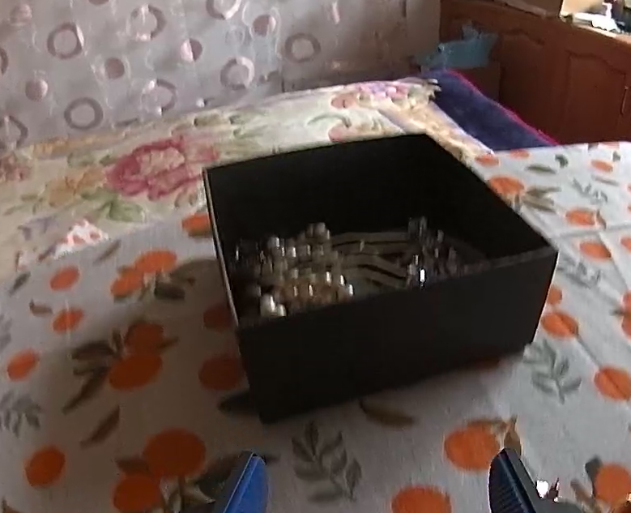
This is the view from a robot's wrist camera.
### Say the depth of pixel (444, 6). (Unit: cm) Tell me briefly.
205.0 cm, roughly.

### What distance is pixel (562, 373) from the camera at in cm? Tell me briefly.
19.9 cm or so.

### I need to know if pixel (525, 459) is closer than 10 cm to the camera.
no

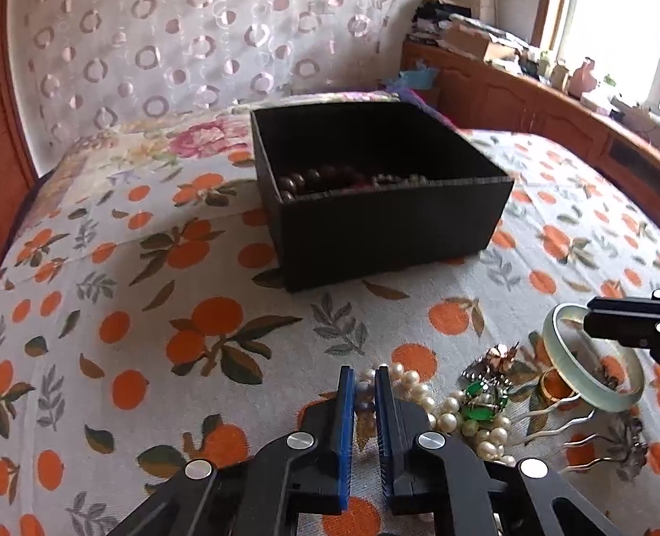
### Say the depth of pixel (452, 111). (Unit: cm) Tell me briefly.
166.0 cm, roughly.

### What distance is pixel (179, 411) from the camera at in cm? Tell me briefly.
12.3 cm or so.

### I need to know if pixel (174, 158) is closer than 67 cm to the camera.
no

